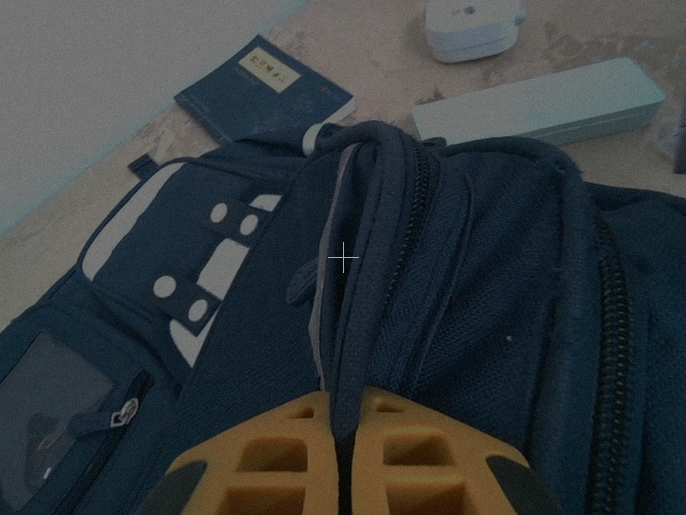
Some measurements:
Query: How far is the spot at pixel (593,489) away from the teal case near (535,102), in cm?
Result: Roughly 36.3 centimeters.
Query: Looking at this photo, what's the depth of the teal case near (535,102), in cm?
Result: The teal case near (535,102) sits about 36.8 centimeters away.
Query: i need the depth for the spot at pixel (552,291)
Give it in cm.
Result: Depth: 9.5 centimeters.
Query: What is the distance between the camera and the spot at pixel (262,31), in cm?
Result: I'd say 56.4 centimeters.
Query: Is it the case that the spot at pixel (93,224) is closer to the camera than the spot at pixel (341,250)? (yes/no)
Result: no
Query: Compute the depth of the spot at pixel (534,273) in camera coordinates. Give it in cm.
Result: Looks like 9.9 centimeters.
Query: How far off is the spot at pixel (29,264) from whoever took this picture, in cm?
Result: Estimated at 39.9 centimeters.
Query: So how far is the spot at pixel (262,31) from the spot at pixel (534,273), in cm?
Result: Approximately 57.8 centimeters.
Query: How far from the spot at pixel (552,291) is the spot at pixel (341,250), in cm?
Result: approx 4.9 centimeters
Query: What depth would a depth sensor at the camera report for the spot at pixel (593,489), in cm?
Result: 7.9 centimeters from the camera.
